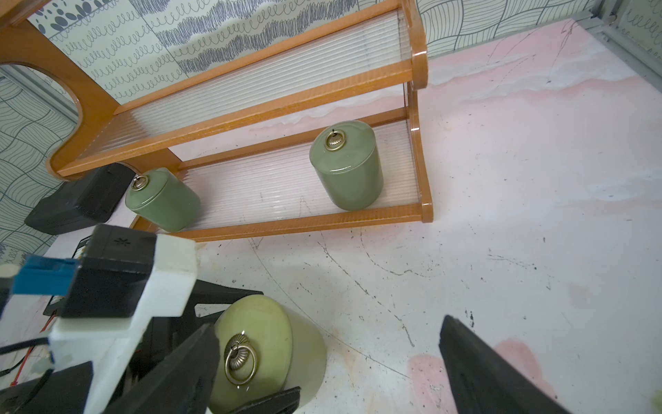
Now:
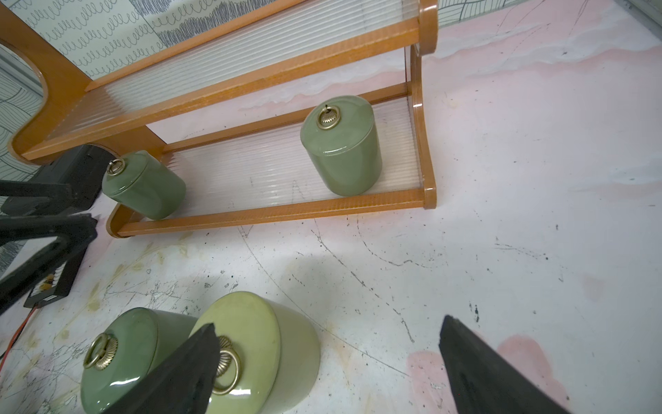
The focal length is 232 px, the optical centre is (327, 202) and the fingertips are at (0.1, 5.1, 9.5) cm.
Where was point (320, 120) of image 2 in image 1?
[327, 142]
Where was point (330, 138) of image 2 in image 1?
[336, 158]
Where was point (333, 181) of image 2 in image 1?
[339, 197]
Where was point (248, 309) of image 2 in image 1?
[262, 310]
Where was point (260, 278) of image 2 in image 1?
[269, 287]
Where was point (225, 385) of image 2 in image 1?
[243, 377]
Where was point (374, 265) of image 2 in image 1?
[377, 275]
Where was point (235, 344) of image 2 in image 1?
[252, 340]
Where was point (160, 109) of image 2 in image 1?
[187, 132]
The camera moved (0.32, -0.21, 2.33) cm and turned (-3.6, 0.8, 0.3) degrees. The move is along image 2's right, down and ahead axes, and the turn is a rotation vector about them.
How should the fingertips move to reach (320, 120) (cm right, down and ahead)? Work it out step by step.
Same point in image 1: (327, 142)
Lens distortion: small
With the camera's turn undone = (327, 142) rotated by (3.6, -0.8, -0.3) degrees = (323, 126)
Disparity in y = 126 − 120 = 6 px, too small to triangulate
Depth by eye ≈ 22.0 cm
Right of the camera ≈ -0.7 cm
Down from the camera ≈ -7.3 cm
From the fingertips = (right, down, depth) − fingertips = (-0.7, -7.3, 22.0) − (0.1, 5.1, 9.5) = (-0.8, -12.4, 12.5) cm
Between the fingers? no
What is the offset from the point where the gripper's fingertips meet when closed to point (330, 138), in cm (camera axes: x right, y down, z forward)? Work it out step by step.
Same point in image 1: (336, 158)
Lens distortion: small
With the camera's turn undone = (336, 158) rotated by (3.6, -0.8, -0.3) degrees = (333, 143)
Disparity in y = 143 − 138 = 5 px, too small to triangulate
Depth by eye ≈ 21.1 cm
Right of the camera ≈ 0.3 cm
Down from the camera ≈ -5.4 cm
From the fingertips = (right, down, depth) − fingertips = (0.3, -5.4, 21.1) − (0.1, 5.1, 9.5) = (0.2, -10.5, 11.6) cm
Between the fingers? no
